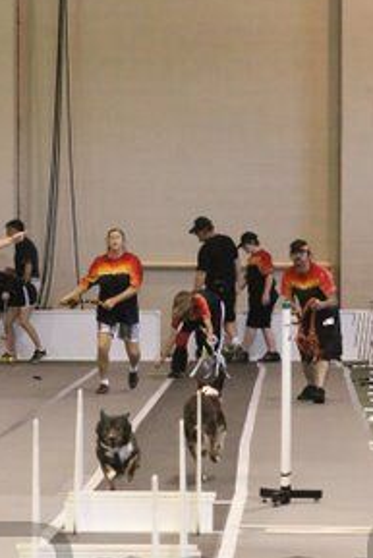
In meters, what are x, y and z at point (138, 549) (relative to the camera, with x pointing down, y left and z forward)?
(1.31, 0.23, 9.82)

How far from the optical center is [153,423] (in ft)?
58.1

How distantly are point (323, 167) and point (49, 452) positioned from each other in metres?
13.4

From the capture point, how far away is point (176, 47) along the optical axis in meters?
28.3

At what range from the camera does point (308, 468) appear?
47.8 ft

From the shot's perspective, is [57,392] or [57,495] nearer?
[57,495]

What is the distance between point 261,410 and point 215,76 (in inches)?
391

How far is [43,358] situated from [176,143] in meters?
4.23

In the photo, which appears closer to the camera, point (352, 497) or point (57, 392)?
point (352, 497)

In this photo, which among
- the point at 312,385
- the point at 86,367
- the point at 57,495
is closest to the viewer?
the point at 57,495

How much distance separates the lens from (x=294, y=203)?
28237mm

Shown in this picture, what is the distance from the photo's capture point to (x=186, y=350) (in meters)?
23.5

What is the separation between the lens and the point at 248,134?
28244 millimetres

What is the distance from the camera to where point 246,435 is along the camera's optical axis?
16814mm

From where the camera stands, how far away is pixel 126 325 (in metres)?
20.3

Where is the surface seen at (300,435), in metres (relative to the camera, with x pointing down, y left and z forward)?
(1.30, -0.95, 16.88)

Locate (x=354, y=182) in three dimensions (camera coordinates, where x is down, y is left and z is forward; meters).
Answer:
(-1.30, -2.27, 27.66)

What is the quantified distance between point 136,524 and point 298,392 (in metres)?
9.84

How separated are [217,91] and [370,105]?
7.09ft

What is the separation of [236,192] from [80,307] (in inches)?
111

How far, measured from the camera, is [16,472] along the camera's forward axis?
46.8ft

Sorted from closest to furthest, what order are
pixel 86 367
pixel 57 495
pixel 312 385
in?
pixel 57 495 → pixel 312 385 → pixel 86 367
